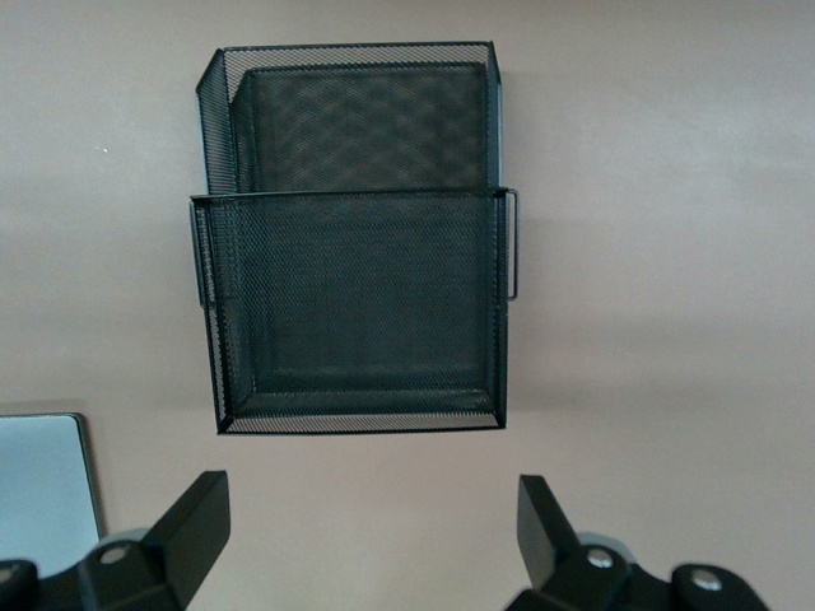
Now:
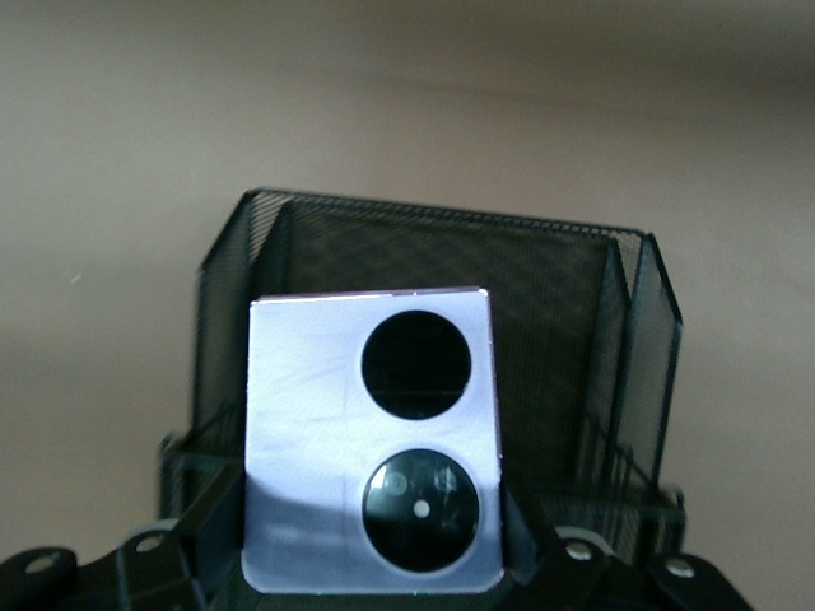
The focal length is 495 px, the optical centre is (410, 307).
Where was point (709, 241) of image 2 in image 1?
[555, 57]
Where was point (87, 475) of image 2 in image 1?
[137, 297]
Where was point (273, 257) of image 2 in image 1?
[245, 110]
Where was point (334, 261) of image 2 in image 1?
[289, 109]
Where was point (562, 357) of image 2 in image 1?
[462, 158]
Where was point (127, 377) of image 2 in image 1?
[155, 219]
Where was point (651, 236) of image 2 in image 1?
[491, 41]
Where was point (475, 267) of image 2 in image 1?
[390, 100]
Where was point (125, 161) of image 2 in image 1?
[126, 56]
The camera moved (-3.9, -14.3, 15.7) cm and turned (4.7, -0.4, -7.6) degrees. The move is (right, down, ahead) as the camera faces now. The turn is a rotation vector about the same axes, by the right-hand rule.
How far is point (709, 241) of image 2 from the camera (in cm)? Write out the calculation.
Same point in image 1: (555, 57)
Lens distortion: small
With the camera's turn undone = (555, 57) rotated by (-4.7, 0.4, 7.6) degrees = (582, 126)
Shift in x = 582 − 709 = -127 px
Pixels from centre = 582 − 410 = 172 px
Depth = (focal length × move right − pixels from centre × move ahead) ÷ shift = (495 × (-3.9) − 172 × 15.7) ÷ (-127) = (-1930.5 − 2700.4) ÷ (-127) = -4630.9 ÷ (-127) = 36.5 cm
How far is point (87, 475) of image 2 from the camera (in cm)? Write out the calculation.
Same point in image 1: (137, 297)
Lens distortion: small
With the camera's turn undone = (137, 297) rotated by (-4.7, 0.4, 7.6) degrees = (143, 302)
Shift in y = 302 − 475 = -173 px
Pixels from centre = 302 − 307 = -5 px
Depth = (focal length × move down − pixels from centre × move ahead) ÷ shift = (495 × (-14.3) − (-5) × 15.7) ÷ (-173) = (-7078.5 − (-78.5)) ÷ (-173) = -7000 ÷ (-173) = 40.5 cm
